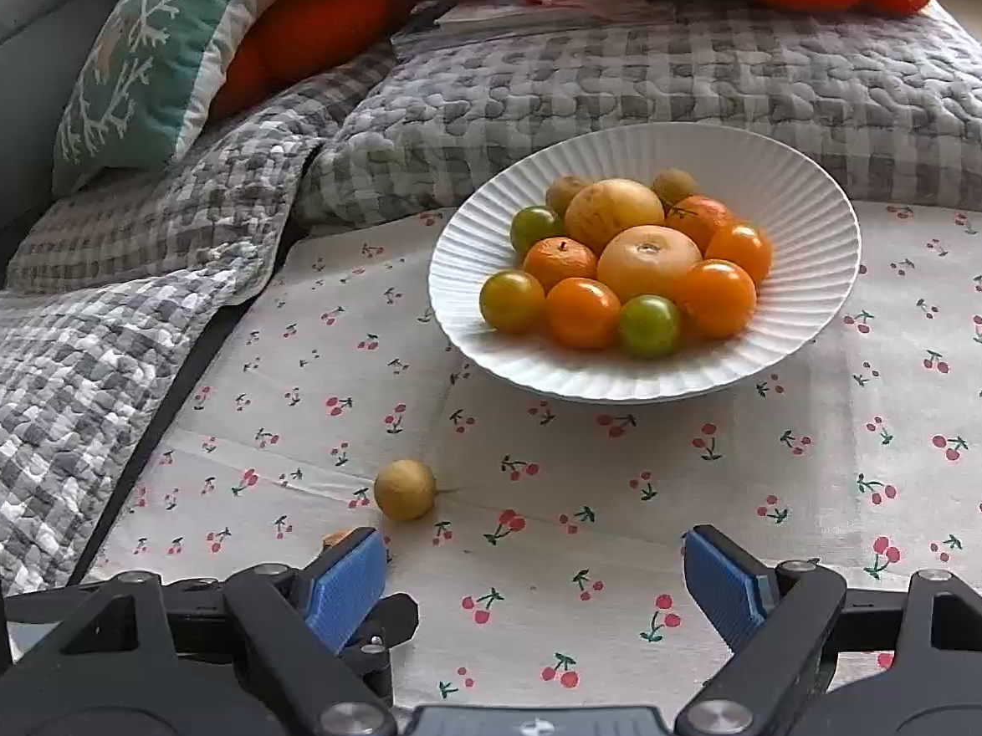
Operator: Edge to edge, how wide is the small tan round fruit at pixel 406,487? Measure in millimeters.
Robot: 28
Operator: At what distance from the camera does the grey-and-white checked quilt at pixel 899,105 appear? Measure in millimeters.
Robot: 301
